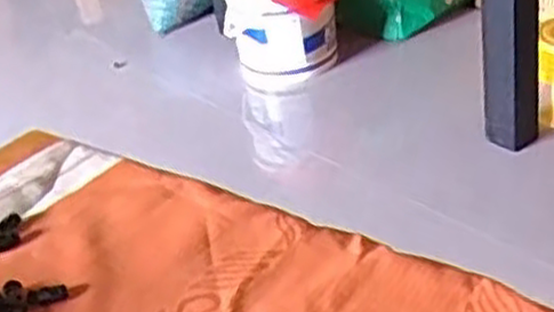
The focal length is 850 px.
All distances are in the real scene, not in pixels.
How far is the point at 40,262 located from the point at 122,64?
1.50 meters

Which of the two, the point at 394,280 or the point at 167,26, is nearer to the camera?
the point at 394,280

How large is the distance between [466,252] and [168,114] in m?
0.93

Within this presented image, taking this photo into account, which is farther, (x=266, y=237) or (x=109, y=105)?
(x=109, y=105)

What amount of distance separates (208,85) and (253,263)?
4.561 ft

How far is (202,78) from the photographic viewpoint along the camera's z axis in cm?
198.8

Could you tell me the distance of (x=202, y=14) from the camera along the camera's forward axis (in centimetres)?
218.9

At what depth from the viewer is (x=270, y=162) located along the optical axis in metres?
2.02

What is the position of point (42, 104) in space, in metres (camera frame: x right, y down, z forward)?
(-0.570, -0.126, 2.121)

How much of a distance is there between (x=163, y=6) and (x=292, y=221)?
64.73 inches

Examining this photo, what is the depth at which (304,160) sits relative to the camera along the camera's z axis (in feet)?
6.50

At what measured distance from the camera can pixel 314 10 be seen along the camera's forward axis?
180.2 centimetres

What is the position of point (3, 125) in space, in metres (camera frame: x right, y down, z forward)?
(-0.666, -0.076, 2.136)

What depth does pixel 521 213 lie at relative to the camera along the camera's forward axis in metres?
1.77

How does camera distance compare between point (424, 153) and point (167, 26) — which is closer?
point (424, 153)

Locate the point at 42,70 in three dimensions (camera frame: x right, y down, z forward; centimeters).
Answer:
(-58.4, -21.5, 217.2)

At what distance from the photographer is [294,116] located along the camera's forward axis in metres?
1.92

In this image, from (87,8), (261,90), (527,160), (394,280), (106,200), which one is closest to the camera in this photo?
(394,280)

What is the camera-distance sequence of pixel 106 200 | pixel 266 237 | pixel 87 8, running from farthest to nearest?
pixel 87 8 > pixel 106 200 > pixel 266 237

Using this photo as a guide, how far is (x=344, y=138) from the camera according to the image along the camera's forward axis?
1.90 meters

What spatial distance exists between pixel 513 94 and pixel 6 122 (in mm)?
1257

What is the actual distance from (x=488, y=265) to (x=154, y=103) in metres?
1.00

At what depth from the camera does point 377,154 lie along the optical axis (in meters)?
1.86
